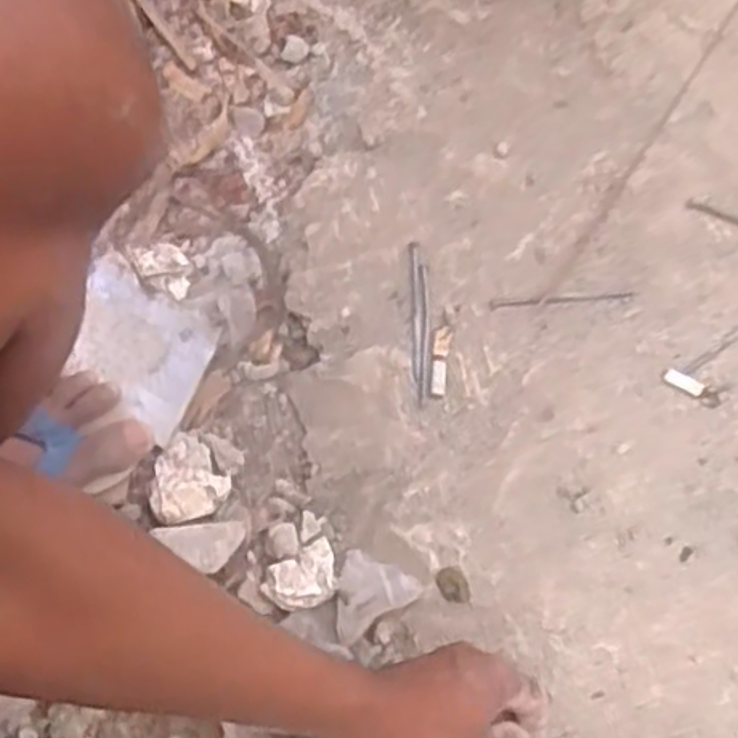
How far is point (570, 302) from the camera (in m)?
0.682
